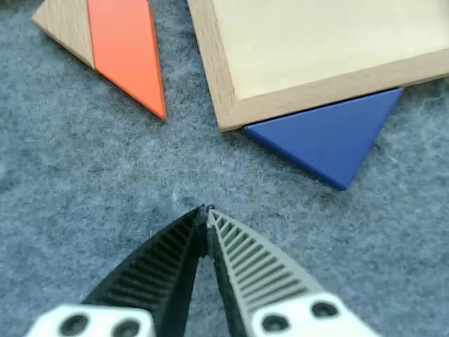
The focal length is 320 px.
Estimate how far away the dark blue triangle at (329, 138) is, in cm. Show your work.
Real span ≈ 3.3 cm
Edge pixels: (321, 106), (342, 189)
Apparent span = sqrt((342 - 321)^2 + (189 - 106)^2) = 86 px
Depth = focal length * real span / apparent span = 320 * 3.3 / 86 = 12.3 cm
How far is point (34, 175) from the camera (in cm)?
13.5
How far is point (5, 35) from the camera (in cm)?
13.8
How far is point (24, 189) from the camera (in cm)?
13.5
